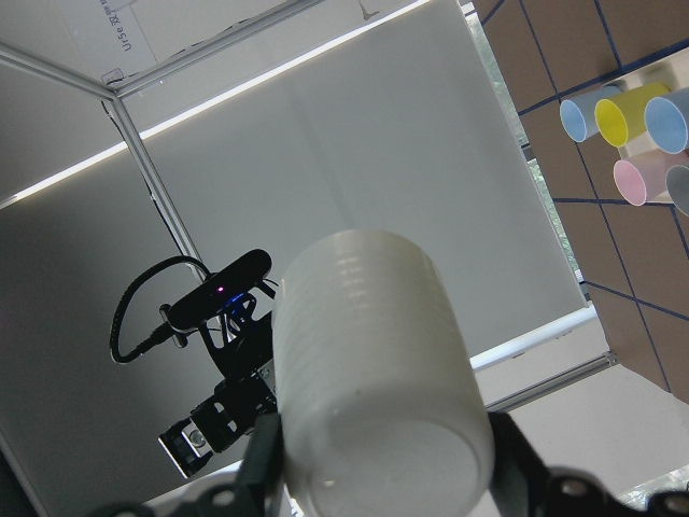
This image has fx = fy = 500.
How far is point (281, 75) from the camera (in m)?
2.224
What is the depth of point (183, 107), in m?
2.248
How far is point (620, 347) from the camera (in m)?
1.292
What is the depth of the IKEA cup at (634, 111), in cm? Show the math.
Actual span: about 6.5 cm
Endpoints: (627, 90), (641, 132)
Span in the image = sqrt((641 - 627)^2 + (132 - 90)^2) = 44 px
Depth = focal length * actual span / span in the image = 500 * 6.5 / 44 = 73.9 cm
